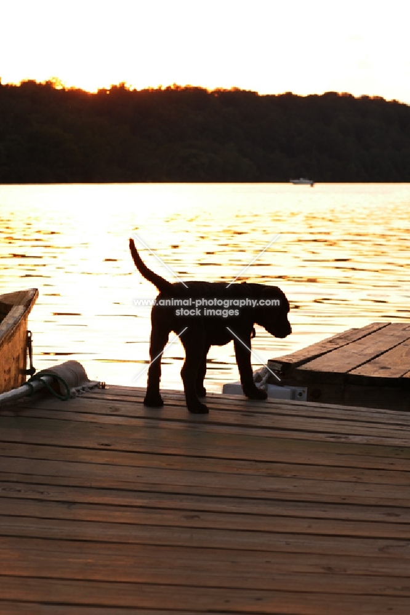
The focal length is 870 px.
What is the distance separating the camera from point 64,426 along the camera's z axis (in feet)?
15.5

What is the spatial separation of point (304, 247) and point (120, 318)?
1613 cm

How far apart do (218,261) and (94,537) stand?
21162 mm

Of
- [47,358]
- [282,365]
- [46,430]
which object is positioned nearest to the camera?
[46,430]

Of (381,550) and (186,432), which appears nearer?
(381,550)

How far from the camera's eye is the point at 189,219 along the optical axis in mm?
51625

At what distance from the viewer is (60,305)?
55.2 feet

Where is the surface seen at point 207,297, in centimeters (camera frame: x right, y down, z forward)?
(1, -6, 491)

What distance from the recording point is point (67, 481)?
380 cm

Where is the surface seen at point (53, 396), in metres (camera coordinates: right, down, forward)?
(-0.93, 0.55, 5.39)

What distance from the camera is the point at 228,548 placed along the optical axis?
3156 millimetres

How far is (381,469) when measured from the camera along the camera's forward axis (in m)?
4.22

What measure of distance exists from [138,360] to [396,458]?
767 centimetres

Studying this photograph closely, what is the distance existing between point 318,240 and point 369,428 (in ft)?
95.3

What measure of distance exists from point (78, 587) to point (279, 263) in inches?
875

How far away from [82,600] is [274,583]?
638 mm

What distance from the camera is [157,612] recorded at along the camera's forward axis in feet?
8.79

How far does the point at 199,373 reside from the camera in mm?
5438

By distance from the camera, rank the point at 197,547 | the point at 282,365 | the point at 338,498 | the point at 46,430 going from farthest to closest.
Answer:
the point at 282,365, the point at 46,430, the point at 338,498, the point at 197,547

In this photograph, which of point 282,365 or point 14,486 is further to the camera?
point 282,365

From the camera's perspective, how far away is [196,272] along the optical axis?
70.0 ft

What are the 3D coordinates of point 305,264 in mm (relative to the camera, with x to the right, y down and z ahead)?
(2789, -1193, 24344)

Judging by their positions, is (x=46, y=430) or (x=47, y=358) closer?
(x=46, y=430)
